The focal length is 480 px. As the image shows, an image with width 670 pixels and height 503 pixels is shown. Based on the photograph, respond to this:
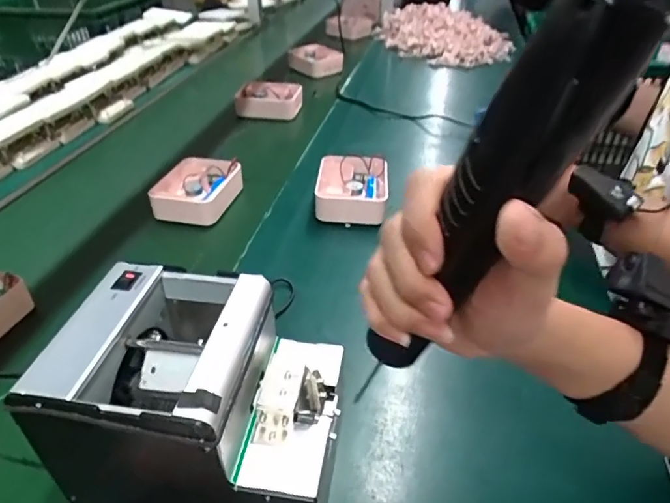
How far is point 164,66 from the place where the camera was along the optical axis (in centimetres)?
119.5

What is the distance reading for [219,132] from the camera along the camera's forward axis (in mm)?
1081

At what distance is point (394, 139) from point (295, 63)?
45.3 cm

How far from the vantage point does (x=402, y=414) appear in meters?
0.427

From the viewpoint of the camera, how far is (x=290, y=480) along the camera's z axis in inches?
11.87

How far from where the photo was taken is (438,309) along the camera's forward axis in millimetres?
220

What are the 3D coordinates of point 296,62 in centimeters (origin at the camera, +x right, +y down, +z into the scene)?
(-9.7, -47.8, 122.3)

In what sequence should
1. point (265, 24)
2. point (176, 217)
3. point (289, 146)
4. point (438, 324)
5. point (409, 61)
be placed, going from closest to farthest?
point (438, 324)
point (176, 217)
point (289, 146)
point (409, 61)
point (265, 24)

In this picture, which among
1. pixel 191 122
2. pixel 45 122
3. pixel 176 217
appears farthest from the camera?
pixel 191 122

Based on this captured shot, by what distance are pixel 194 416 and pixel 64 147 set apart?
80.6 cm

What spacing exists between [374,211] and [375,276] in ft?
1.370

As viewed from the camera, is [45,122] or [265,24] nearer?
[45,122]

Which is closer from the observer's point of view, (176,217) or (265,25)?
(176,217)

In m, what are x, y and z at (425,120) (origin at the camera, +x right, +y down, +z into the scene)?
(0.177, -0.258, 0.947)

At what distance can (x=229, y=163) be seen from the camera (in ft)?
2.458

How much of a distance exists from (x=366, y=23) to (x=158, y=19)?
0.676 metres

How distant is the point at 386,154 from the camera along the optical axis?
878 millimetres

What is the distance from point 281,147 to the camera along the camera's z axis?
107.1cm

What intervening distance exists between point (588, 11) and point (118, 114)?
102.6 cm

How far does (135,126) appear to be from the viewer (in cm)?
138.8

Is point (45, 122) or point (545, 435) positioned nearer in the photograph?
point (545, 435)

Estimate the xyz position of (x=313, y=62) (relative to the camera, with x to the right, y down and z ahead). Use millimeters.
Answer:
(-55, -475, 1209)

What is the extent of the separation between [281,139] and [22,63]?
4.107ft
